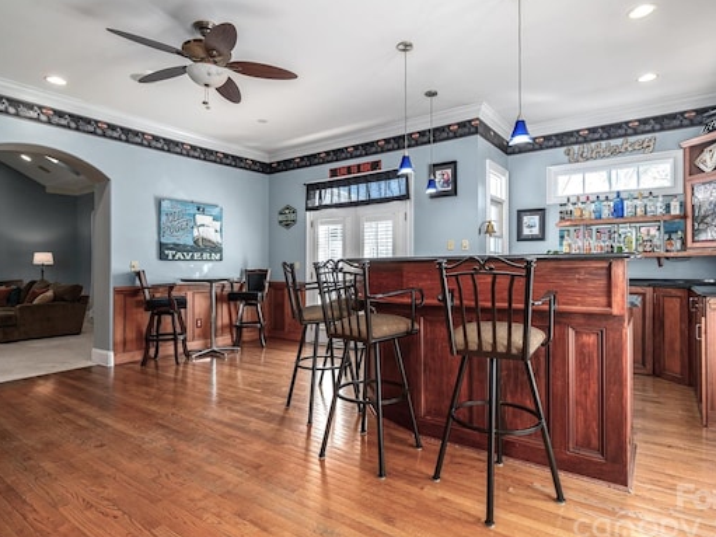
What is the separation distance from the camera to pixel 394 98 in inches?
182

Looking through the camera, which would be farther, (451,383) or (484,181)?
(484,181)

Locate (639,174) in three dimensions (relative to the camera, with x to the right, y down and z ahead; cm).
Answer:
(323, -108, 473)

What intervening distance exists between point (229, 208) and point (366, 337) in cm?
468

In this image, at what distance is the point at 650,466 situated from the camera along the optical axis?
233 centimetres

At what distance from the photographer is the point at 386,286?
2.93m

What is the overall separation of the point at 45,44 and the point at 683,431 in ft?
18.6

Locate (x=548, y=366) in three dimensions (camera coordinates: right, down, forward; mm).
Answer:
(1047, 537, 2285)

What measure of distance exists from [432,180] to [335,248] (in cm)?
195

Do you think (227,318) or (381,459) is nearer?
(381,459)

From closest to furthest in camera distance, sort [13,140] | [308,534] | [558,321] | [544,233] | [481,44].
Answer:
[308,534] → [558,321] → [481,44] → [13,140] → [544,233]

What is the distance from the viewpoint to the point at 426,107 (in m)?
4.81

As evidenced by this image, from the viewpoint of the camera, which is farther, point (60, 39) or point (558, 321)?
point (60, 39)

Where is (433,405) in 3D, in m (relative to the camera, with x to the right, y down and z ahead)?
(0.49, 0.89, 2.73)

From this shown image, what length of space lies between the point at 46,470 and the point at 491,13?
13.2 feet

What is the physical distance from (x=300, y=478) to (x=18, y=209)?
1061cm

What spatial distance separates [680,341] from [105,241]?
20.6 ft

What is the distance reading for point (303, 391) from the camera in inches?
151

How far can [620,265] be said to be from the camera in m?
2.06

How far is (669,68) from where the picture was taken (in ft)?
12.4

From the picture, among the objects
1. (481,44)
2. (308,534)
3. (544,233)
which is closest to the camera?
(308,534)

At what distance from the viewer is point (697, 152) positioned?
14.1 ft

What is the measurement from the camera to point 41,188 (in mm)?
10048
